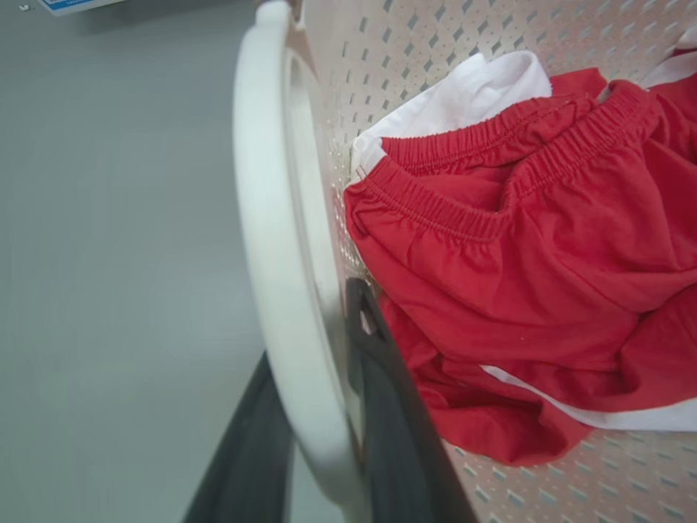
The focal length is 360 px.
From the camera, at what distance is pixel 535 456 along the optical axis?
0.145 m

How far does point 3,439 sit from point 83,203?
0.568 ft

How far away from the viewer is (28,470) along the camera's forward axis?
215 mm

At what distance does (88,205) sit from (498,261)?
10.51 inches

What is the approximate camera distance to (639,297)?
0.499 ft

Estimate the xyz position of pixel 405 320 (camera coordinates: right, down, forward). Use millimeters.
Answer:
(26, 28, 165)

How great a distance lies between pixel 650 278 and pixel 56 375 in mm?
341

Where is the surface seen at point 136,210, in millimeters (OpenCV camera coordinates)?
(-150, -36, 245)

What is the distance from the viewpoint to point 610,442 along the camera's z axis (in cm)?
15.5

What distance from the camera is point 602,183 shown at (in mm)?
152

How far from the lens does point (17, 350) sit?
0.224 m

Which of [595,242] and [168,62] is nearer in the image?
[595,242]

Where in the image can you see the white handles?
(259,181)

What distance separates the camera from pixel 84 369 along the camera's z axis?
225mm

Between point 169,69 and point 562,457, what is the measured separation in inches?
13.22

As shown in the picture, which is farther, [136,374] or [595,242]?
[136,374]

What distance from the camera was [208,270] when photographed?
0.792 ft
